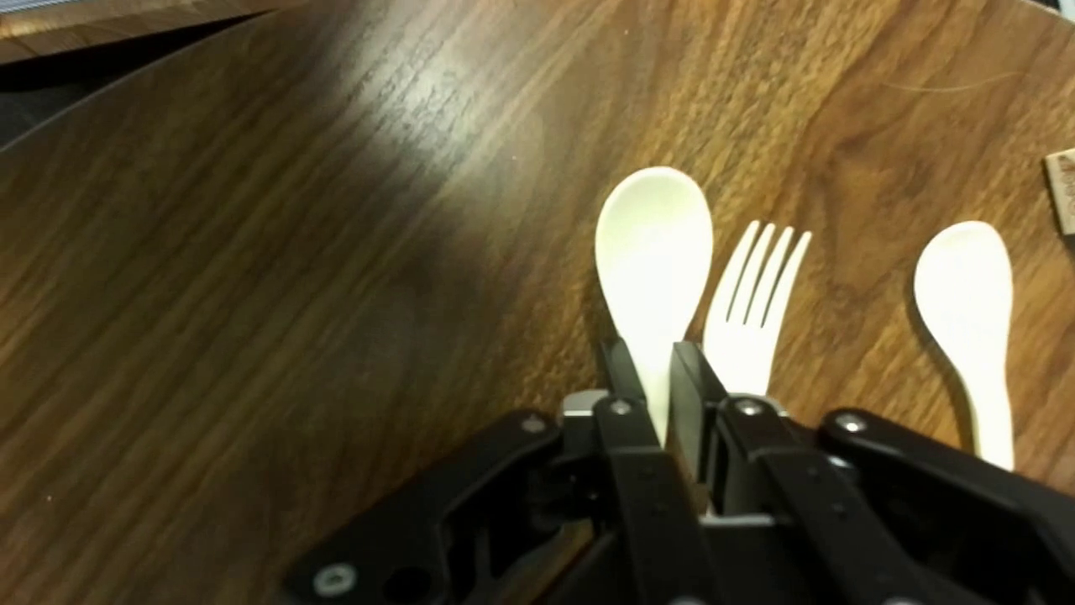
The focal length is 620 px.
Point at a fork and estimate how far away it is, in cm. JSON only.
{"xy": [741, 361], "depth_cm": 20.0}
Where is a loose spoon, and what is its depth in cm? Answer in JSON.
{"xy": [967, 289], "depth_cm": 21.8}
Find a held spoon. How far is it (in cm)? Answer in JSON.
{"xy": [653, 243], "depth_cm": 18.5}
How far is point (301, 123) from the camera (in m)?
0.181
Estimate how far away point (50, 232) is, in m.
0.167
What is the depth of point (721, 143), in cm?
20.6
